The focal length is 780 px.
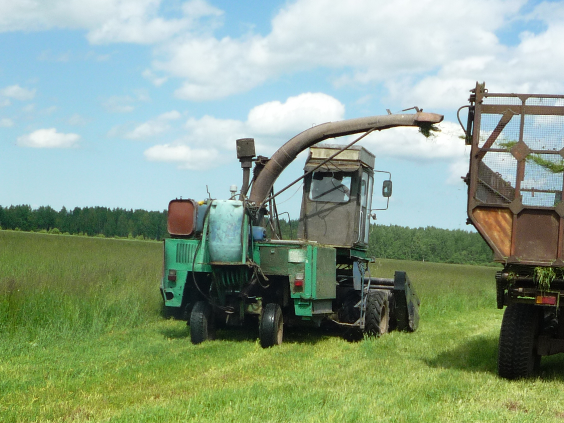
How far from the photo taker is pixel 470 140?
351 inches

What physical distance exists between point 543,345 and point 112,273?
10077 mm

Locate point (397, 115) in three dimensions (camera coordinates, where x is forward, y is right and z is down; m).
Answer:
(12.88, 1.90, -1.55)

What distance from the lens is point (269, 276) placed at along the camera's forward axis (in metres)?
11.8

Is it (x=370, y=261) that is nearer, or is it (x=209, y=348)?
(x=209, y=348)

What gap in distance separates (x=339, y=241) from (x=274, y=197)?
52.5 inches

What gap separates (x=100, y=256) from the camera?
72.6ft

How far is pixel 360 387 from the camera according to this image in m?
7.65

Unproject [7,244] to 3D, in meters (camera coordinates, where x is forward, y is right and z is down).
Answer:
(24.00, -8.17, 1.03)

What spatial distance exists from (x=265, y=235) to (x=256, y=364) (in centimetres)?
327

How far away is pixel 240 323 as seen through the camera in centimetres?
1208

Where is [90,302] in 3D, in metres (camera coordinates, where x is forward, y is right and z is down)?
(13.14, -3.15, 1.52)

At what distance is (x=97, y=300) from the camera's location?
1337cm

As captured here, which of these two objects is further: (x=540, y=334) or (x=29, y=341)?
(x=29, y=341)

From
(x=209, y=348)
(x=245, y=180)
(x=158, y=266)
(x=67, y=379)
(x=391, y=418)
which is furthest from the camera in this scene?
(x=158, y=266)

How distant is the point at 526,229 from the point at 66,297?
7.50m

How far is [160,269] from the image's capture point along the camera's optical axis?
19466 mm

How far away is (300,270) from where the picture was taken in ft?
36.9

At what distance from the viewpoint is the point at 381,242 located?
69.0 feet

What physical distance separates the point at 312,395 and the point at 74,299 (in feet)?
22.2

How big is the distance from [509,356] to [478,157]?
2282 millimetres

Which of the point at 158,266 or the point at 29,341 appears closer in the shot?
the point at 29,341

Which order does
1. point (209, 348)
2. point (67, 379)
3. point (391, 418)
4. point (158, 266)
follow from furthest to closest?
point (158, 266) > point (209, 348) > point (67, 379) > point (391, 418)
